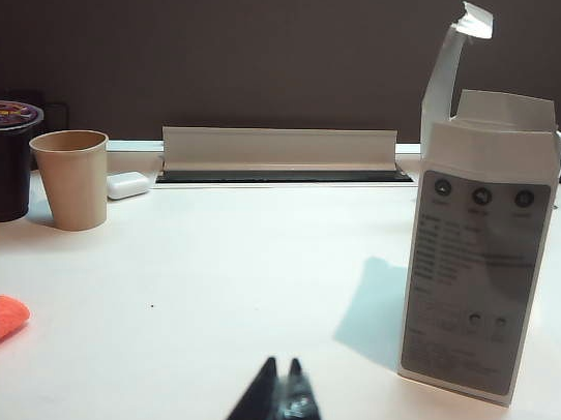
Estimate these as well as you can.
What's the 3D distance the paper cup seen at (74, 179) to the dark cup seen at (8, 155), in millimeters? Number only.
71

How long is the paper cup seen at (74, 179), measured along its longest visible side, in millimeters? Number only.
110

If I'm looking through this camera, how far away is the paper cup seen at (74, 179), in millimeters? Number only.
484

